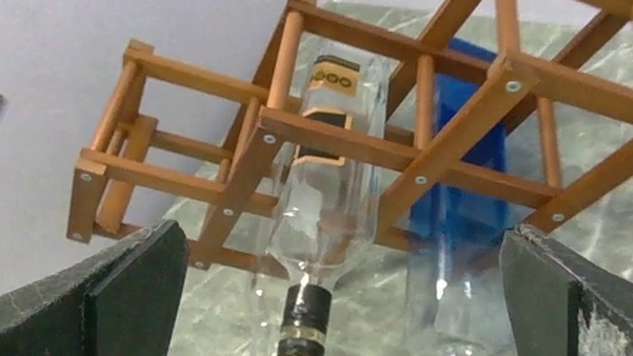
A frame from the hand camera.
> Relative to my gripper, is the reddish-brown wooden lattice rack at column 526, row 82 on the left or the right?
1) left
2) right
2
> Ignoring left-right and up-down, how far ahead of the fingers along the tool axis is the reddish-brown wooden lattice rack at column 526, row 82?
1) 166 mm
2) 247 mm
1
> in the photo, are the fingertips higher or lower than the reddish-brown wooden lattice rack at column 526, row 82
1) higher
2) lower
2
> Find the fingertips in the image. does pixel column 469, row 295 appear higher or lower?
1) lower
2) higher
1
